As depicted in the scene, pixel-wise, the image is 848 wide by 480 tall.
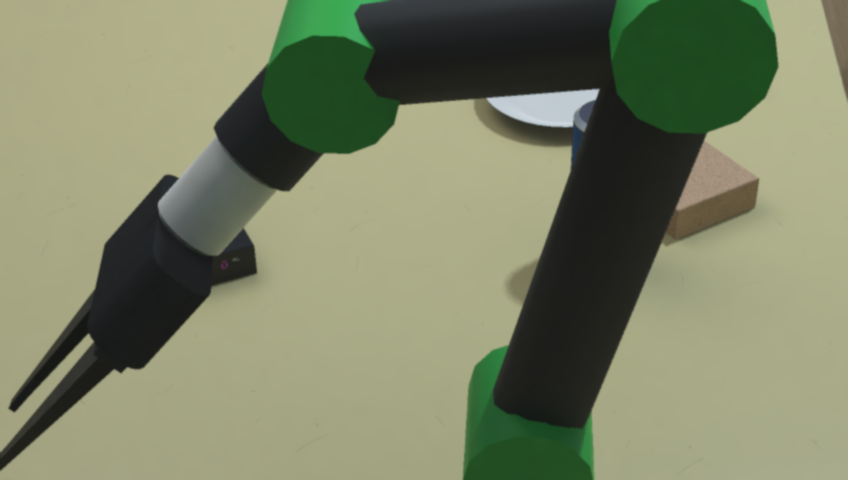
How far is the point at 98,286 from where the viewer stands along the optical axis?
0.770m

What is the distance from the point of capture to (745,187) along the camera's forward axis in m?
1.203

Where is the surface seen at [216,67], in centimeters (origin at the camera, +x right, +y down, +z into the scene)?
(-20.6, -17.1, 143.2)

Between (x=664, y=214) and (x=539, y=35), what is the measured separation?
10.3 cm

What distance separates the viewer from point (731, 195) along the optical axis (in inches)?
47.20

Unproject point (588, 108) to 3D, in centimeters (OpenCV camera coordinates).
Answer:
(12.6, -10.1, 110.2)

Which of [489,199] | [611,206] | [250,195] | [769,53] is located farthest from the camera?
[489,199]

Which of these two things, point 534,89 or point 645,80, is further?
point 534,89

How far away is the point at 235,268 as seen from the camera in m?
1.149

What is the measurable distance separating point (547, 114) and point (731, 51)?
2.453ft

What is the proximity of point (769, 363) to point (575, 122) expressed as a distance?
0.756 feet

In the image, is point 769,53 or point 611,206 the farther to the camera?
point 611,206

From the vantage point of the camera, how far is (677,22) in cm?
59.1

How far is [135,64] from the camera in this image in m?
1.439

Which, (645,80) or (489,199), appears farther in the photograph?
(489,199)

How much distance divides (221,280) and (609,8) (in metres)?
0.593

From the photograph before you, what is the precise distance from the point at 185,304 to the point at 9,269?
0.498 m

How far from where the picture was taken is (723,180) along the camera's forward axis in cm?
120.5

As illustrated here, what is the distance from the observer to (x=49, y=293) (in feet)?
3.755

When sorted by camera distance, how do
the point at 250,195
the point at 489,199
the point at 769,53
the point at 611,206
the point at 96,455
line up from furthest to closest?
the point at 489,199
the point at 96,455
the point at 250,195
the point at 611,206
the point at 769,53

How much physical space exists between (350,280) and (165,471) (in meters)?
0.240

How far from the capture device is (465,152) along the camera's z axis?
4.267 ft

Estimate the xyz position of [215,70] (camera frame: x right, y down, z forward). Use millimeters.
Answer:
(-206, -168, 1427)
